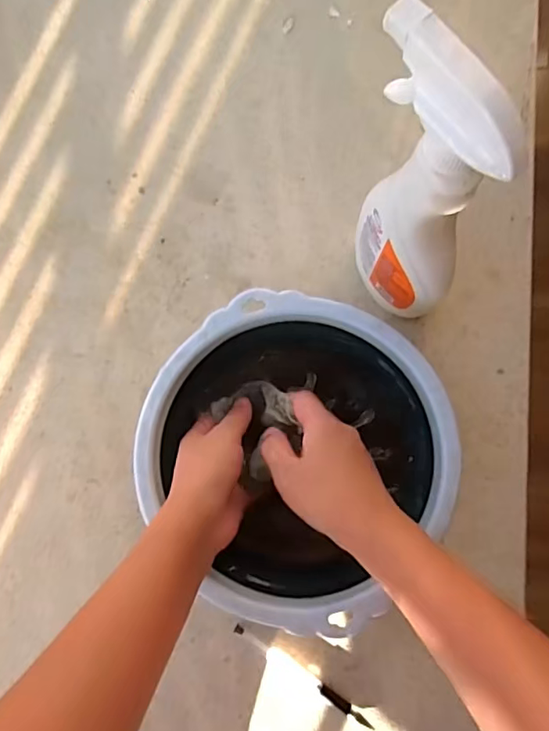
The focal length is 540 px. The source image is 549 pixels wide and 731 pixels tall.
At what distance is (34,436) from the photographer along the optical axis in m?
0.492

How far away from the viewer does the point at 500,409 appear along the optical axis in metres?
0.477

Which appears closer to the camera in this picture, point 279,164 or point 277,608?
point 277,608

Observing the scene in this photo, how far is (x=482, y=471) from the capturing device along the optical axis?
1.541 ft

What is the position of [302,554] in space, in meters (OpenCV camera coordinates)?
(0.023, 0.155, 0.441)

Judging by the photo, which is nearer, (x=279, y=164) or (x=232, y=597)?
(x=232, y=597)

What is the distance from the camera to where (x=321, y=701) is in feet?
1.466

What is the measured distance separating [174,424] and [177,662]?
213 mm

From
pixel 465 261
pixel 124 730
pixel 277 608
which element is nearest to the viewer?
pixel 124 730

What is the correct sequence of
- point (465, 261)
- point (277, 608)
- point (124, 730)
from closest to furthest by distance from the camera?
point (124, 730) → point (277, 608) → point (465, 261)

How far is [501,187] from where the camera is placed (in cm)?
50.1

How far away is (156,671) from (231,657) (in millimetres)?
177

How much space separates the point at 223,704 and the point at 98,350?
32.7 centimetres

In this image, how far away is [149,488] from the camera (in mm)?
397

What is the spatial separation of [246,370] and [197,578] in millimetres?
166

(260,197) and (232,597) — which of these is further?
(260,197)

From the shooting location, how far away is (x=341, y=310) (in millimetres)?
409

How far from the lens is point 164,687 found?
1.508ft

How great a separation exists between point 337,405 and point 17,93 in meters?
0.443

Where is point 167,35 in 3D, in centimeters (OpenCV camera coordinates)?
(-10.7, -33.1, 54.0)

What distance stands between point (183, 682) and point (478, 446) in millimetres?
326

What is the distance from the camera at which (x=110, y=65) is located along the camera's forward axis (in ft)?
1.764

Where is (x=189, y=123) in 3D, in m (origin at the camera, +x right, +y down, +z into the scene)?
(-0.083, -0.237, 0.527)
